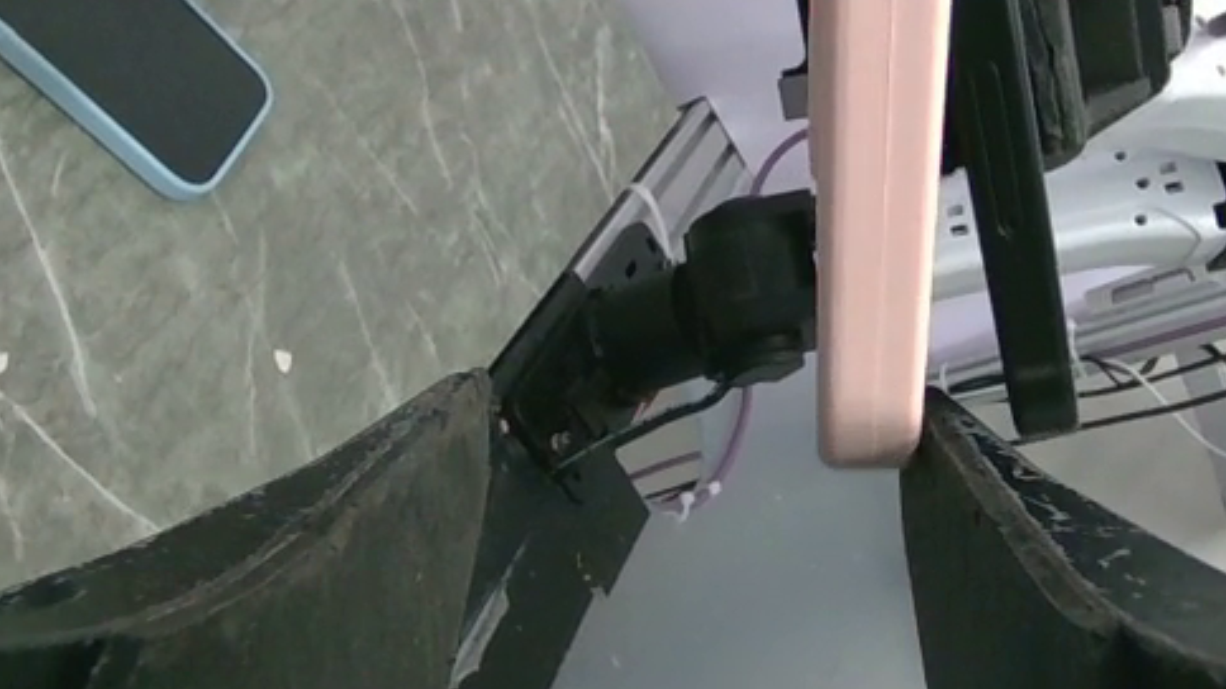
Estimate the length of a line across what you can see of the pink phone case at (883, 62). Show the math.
Actual span ≈ 1.3 cm
Endpoints: (811, 62), (946, 62)
Span in the image = 946 - 811 = 135 px
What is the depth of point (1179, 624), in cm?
7.1
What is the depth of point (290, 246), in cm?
45.0
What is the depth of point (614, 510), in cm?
57.3
